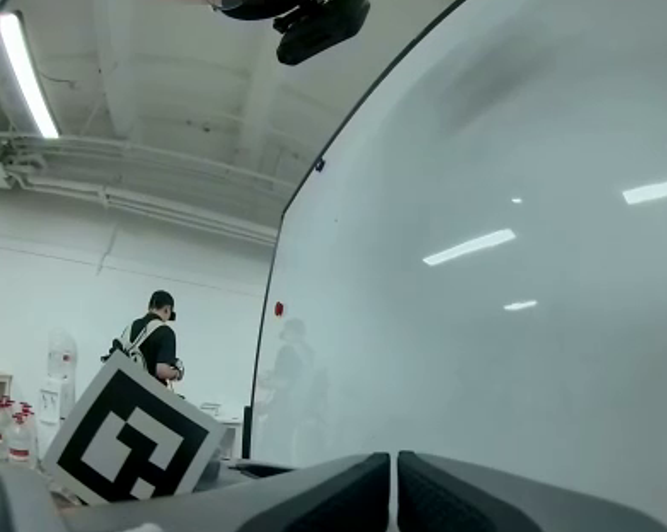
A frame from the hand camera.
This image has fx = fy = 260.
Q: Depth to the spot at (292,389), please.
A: 35.5 cm
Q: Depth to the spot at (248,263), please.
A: 311.5 cm
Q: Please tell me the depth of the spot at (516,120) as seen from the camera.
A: 13.3 cm
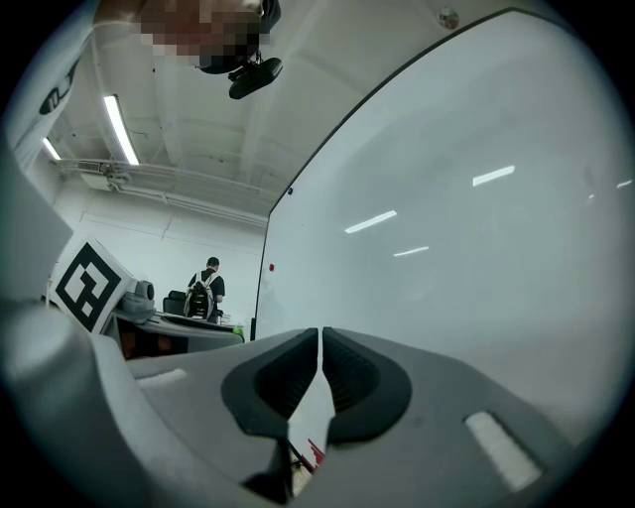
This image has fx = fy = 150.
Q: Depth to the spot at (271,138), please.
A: 214.2 cm
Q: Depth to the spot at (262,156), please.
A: 245.8 cm
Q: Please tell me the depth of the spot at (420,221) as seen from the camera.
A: 14.7 cm
